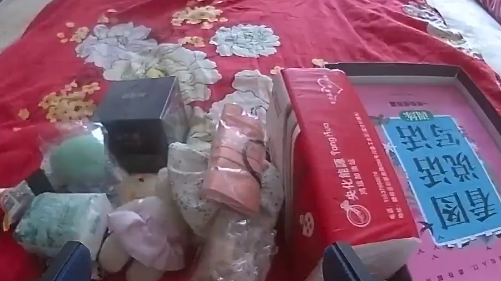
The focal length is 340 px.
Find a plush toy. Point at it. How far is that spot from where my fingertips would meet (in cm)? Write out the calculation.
Where the fingertips would meet: pixel (213, 248), depth ≈ 12.9 cm
Plush toy: pixel (150, 235), depth ≈ 24.9 cm
Forward = object depth - fingertip depth = 24.9 - 12.9 = 12.0 cm
Right of the fingertips ≈ -4.6 cm
Down from the fingertips ≈ 2.4 cm
Distance = sqrt(forward^2 + right^2 + down^2) = sqrt(12.0^2 + (-4.6)^2 + 2.4^2) = 13.1 cm
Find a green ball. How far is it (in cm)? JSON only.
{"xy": [79, 160], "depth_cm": 28.8}
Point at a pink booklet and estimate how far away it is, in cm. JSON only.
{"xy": [490, 222], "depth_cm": 25.6}
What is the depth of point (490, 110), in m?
0.333
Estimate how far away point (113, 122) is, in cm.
31.4
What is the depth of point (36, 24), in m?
0.593
